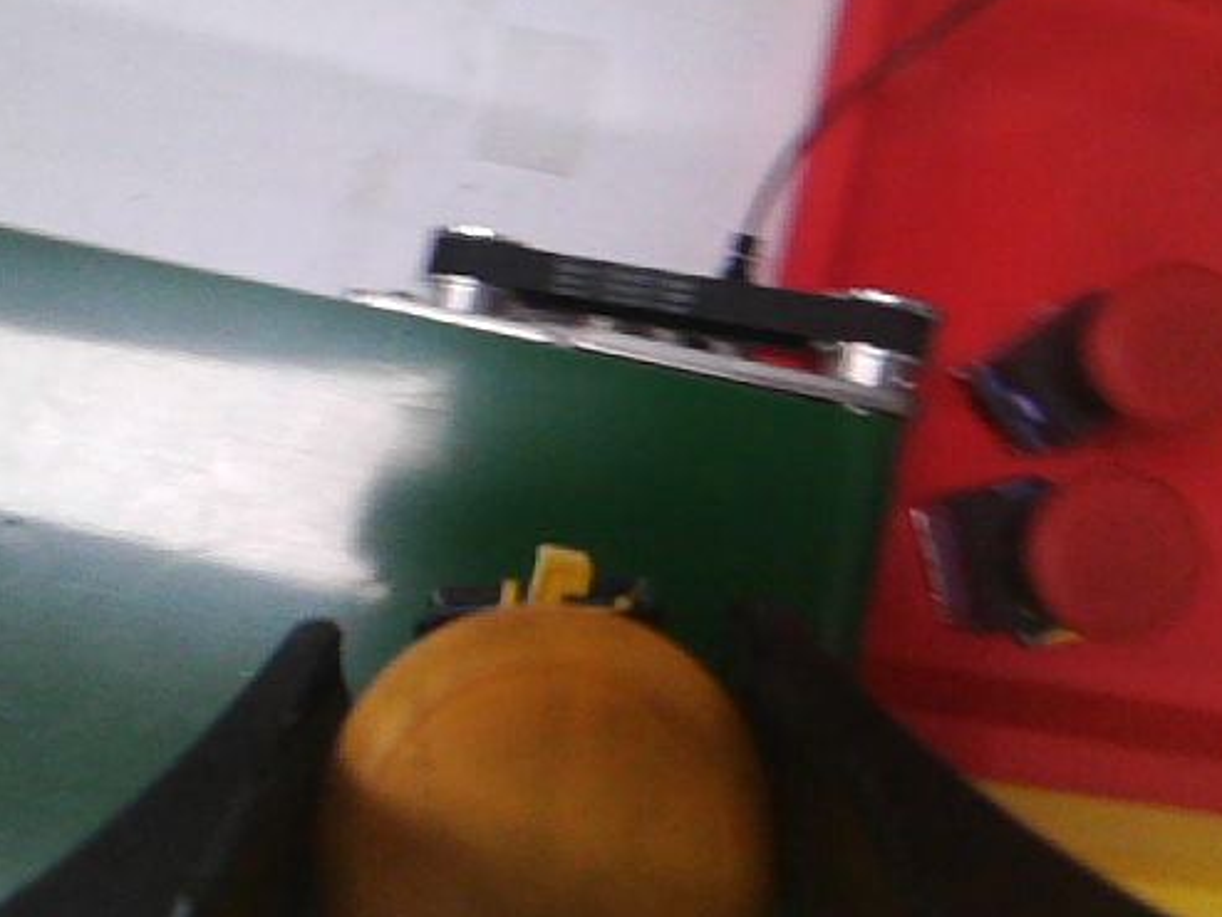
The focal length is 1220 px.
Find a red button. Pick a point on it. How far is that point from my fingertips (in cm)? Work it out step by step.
Where the fingertips would meet: at (558, 712), depth ≈ 11.7 cm
Red button: at (1116, 553), depth ≈ 25.7 cm
Forward = object depth - fingertip depth = 25.7 - 11.7 = 14.0 cm
Right of the fingertips ≈ 12.0 cm
Down from the fingertips ≈ 0.5 cm
Distance = √(forward² + right² + down²) = √(14.0² + 12.0² + 0.5²) = 18.4 cm
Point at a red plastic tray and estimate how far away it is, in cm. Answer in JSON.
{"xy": [1126, 115], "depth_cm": 35.3}
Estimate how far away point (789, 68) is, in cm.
35.0
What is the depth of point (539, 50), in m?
0.346
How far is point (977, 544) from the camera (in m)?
0.295
